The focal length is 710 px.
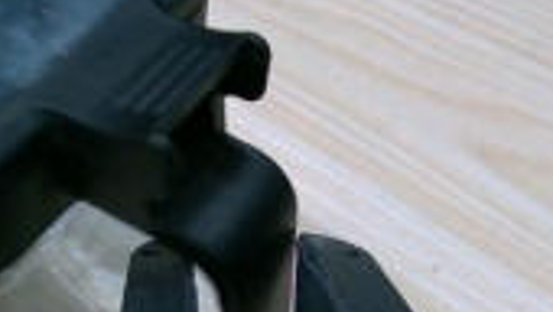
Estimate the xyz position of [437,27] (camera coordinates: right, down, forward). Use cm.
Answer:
(5.2, -4.2, 25.2)

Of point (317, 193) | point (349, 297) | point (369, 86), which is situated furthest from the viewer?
point (369, 86)

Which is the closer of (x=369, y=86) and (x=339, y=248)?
(x=339, y=248)

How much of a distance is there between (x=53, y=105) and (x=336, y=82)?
14.6 cm

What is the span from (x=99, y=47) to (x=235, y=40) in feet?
0.063

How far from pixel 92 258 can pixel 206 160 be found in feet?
0.321

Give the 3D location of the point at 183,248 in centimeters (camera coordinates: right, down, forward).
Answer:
(-1.1, 1.1, 7.9)

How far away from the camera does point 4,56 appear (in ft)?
0.309

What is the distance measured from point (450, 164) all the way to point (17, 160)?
14.7 cm

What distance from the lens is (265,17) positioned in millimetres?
244

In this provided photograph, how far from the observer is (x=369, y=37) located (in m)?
0.243

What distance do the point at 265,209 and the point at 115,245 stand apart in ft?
0.323

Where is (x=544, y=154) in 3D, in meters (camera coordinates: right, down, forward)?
(0.076, 0.000, 0.217)

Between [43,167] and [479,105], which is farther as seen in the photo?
[479,105]

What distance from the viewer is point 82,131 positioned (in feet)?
0.289

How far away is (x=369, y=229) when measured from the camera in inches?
7.42

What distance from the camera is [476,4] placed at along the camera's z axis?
0.264 m

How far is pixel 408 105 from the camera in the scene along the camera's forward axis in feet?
0.732

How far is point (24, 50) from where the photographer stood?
96mm

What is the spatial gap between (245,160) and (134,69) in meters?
0.022

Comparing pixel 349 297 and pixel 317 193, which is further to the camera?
pixel 317 193

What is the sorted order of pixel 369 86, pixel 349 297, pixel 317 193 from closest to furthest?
pixel 349 297
pixel 317 193
pixel 369 86

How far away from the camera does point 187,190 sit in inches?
3.18
